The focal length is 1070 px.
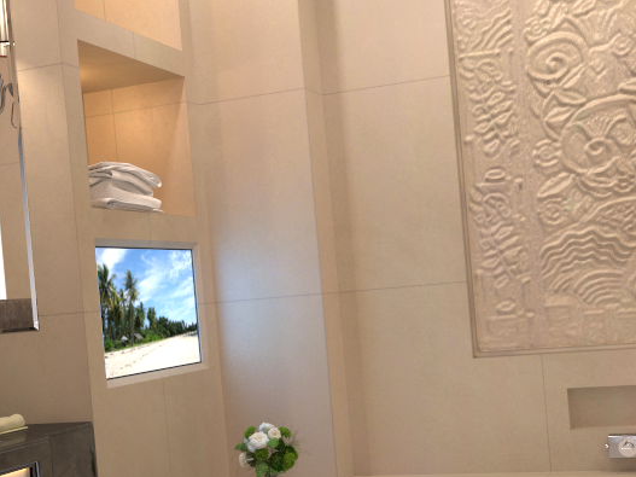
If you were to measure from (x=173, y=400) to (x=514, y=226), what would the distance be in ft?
3.82

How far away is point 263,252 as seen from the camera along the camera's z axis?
3.41 meters

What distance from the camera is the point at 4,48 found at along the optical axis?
2.85 m

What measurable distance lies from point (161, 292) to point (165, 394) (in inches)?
11.9

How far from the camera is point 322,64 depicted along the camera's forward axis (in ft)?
11.5

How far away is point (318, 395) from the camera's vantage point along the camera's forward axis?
131 inches

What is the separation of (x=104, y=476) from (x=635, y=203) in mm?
1715

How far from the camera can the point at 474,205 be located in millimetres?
3350

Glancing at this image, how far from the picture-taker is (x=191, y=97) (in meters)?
3.46

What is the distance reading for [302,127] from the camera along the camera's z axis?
3369 millimetres

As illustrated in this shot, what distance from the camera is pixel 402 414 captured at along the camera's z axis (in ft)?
11.1

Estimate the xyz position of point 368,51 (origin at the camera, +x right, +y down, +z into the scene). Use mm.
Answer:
(162, -592, 3456)

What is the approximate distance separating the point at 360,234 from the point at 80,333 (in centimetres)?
105

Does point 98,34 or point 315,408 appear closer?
point 98,34

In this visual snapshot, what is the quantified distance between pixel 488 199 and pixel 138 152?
44.4 inches

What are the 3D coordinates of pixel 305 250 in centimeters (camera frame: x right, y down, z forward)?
(-4, 4, 335)

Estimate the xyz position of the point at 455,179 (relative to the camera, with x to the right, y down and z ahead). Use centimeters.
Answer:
(43, -18, 334)

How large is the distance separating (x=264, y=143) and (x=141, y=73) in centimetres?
43

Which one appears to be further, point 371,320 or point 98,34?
point 371,320

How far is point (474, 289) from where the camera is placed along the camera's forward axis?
11.0 ft
